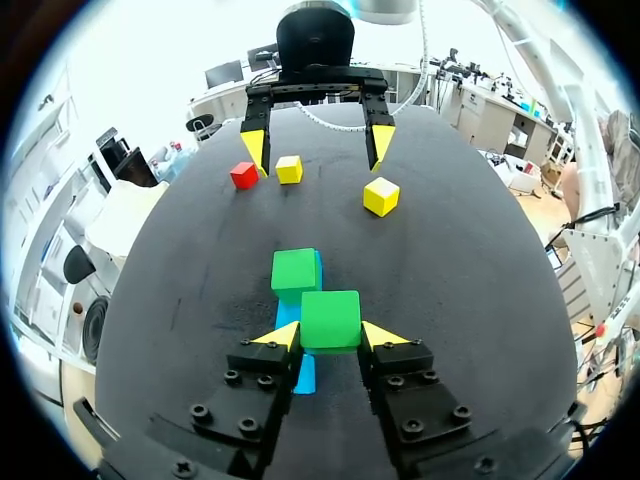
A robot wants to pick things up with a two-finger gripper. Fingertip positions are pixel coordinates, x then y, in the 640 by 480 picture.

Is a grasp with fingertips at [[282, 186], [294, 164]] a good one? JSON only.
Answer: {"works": true}

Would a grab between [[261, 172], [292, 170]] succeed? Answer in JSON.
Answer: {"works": false, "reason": "finger_hits_object"}

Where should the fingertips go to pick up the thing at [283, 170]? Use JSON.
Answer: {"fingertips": [[274, 175], [307, 174]]}

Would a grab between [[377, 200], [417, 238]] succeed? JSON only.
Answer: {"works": false, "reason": "finger_hits_object"}

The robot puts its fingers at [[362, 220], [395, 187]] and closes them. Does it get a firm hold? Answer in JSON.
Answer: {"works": true}

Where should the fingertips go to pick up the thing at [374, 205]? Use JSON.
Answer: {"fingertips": [[356, 210], [401, 195]]}

